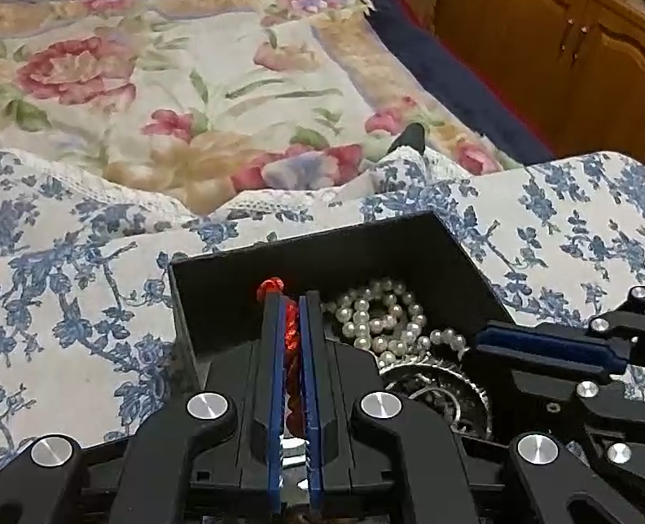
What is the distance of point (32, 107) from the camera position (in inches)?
29.98

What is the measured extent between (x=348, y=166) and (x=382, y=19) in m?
0.679

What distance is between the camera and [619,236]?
0.339m

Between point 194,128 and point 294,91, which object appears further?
point 294,91

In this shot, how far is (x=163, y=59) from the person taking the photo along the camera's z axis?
0.945 metres

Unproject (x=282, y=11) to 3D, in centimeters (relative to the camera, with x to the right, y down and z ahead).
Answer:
(-9.8, -62.9, 115.5)

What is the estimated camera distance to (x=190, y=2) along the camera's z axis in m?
1.137

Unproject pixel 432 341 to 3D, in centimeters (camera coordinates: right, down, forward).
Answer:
(5.4, 4.0, 24.3)

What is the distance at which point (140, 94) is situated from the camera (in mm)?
847

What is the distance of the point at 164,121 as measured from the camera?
796 mm

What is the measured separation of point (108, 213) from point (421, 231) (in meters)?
0.486

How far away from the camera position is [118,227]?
0.590 metres

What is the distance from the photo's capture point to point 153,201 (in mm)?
636

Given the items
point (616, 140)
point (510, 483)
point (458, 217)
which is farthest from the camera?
point (616, 140)

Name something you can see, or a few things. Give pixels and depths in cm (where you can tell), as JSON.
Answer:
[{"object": "flowered blanket", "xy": [172, 85], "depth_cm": 88.0}, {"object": "silver bangle", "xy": [436, 390]}, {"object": "black open box", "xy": [310, 248], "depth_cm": 22.0}]

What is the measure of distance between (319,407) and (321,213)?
228mm

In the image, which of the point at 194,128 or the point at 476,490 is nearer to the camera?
the point at 476,490

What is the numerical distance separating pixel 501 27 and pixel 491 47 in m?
0.087
